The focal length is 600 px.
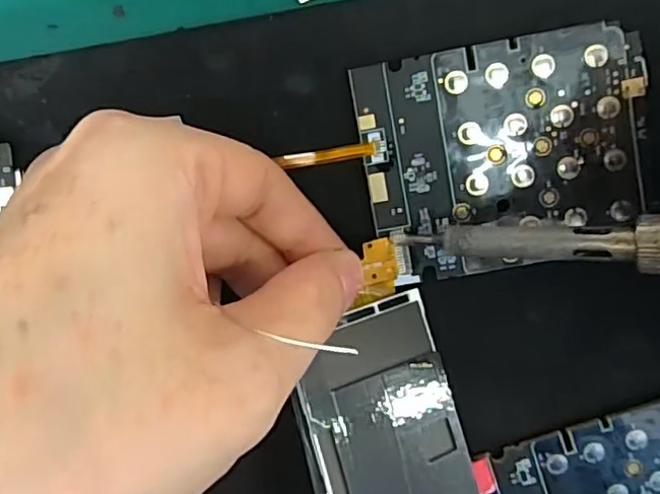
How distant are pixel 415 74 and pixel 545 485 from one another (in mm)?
124

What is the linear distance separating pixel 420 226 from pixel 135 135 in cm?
8.5

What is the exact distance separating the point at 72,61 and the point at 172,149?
6.2 cm

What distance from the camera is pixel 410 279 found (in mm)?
174

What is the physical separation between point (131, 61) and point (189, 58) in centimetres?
1.6

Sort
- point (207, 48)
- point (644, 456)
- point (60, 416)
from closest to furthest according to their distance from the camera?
point (60, 416), point (207, 48), point (644, 456)

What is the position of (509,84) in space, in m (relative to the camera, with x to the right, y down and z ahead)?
(0.047, -0.044, 0.164)

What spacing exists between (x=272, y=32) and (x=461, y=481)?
0.132m

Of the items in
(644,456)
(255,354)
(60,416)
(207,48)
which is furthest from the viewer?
(644,456)

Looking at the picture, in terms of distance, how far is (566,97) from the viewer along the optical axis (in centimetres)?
16.6

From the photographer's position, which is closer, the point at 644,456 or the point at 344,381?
the point at 344,381

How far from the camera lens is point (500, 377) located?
18.7cm

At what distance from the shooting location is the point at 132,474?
0.100 metres

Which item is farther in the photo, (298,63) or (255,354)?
(298,63)

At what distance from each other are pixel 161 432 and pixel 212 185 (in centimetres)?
5.2

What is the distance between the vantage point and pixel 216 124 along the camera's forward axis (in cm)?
16.1

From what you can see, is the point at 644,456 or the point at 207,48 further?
the point at 644,456

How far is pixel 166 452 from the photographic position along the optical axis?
10.4 cm

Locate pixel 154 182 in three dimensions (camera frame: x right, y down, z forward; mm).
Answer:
(-34, -13, 112)

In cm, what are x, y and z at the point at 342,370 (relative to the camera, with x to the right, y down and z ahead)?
(0.2, 3.1, 16.2)

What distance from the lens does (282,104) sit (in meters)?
0.164

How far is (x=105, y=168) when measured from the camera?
11.1 centimetres

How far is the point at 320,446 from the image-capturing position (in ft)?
0.520
